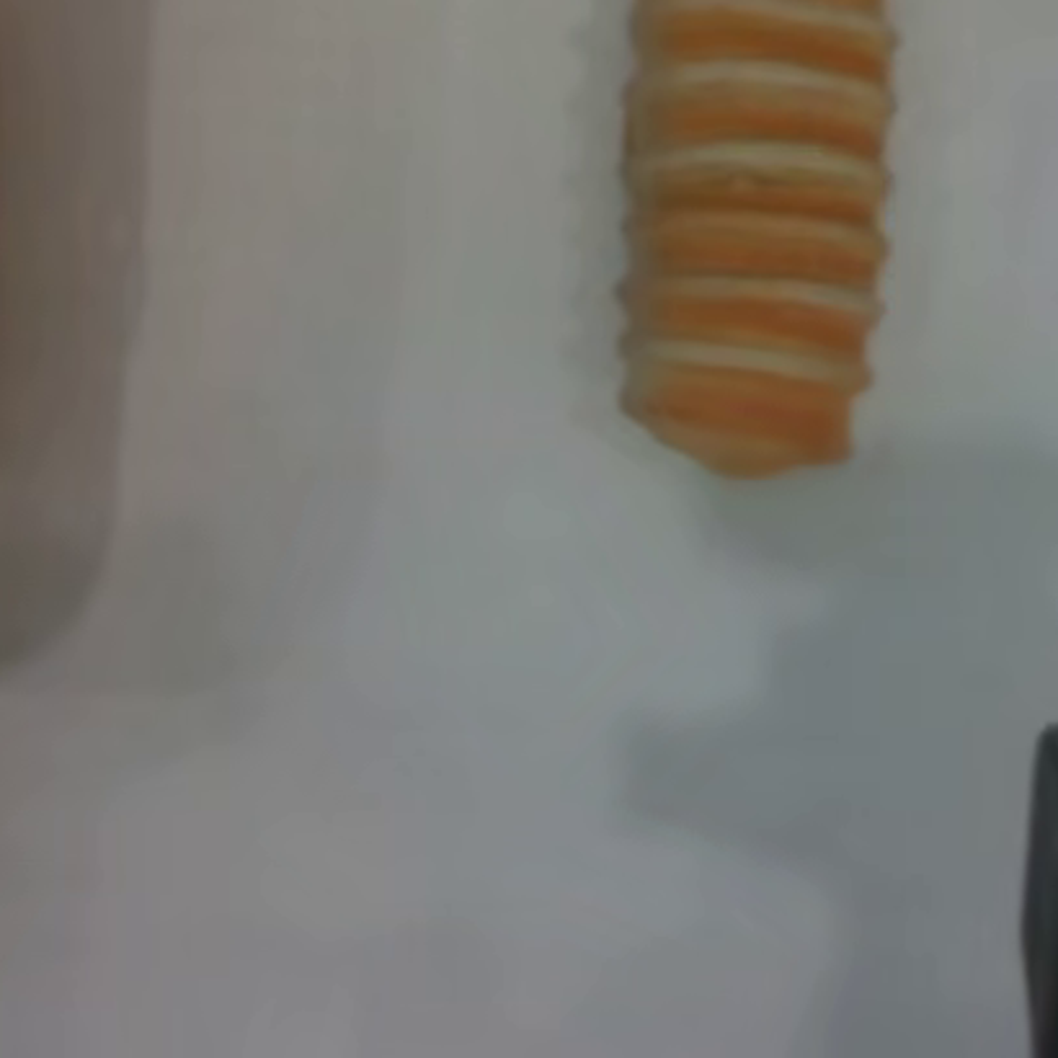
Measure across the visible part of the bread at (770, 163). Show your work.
Real span ≈ 5.9 cm
Endpoints: (631, 159), (883, 168)
Span in the image = √((883 − 631)² + (168 − 159)²) = 252 px
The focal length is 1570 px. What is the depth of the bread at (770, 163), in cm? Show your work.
Distance from the camera = focal length × real span ÷ span in the image = 1570 × 5.9 ÷ 252 = 36.8 cm
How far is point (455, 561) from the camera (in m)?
0.384
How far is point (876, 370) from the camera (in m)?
0.393
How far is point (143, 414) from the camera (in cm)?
38.2
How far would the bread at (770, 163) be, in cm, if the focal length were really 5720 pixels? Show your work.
Distance from the camera = focal length × real span ÷ span in the image = 5720 × 5.9 ÷ 252 = 133.9 cm
